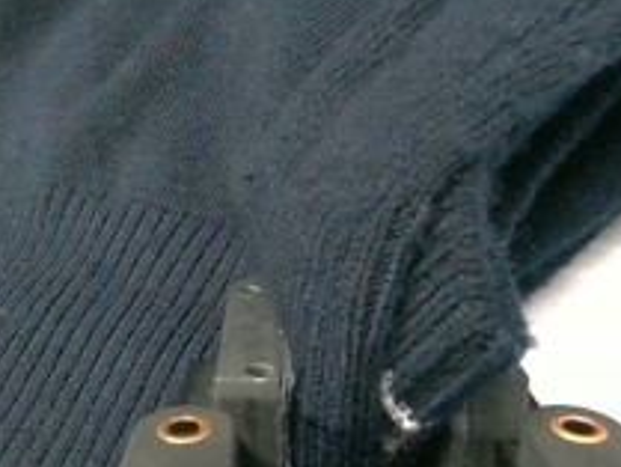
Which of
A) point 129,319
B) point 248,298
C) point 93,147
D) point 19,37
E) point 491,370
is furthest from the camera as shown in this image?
point 19,37

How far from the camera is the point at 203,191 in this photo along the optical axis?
0.154 m

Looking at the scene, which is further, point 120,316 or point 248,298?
point 120,316

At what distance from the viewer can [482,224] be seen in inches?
3.21

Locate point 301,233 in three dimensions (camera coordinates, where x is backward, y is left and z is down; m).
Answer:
(-0.092, 0.001, 0.000)

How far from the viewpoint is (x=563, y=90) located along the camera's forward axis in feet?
0.285

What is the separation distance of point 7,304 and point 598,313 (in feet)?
0.446

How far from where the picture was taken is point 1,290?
16.4 cm

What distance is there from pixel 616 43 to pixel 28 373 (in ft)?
0.430

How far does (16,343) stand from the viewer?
0.498 ft

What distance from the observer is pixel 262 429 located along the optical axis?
75 millimetres

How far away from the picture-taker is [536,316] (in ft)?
0.351

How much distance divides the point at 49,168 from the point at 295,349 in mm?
121

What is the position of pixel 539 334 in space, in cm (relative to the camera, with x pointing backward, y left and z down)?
(-11.3, -4.0, 1.8)

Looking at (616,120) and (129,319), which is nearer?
(616,120)

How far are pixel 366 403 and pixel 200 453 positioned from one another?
22 millimetres

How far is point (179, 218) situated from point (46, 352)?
1.73 inches

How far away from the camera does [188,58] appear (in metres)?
0.178

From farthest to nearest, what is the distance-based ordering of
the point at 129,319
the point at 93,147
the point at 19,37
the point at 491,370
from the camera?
1. the point at 19,37
2. the point at 93,147
3. the point at 129,319
4. the point at 491,370

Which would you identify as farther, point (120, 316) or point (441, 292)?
point (120, 316)

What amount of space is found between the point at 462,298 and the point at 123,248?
10.2 cm

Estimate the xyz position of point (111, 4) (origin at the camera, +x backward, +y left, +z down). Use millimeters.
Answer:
(-197, 60, -68)

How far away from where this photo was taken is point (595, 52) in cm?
8.9
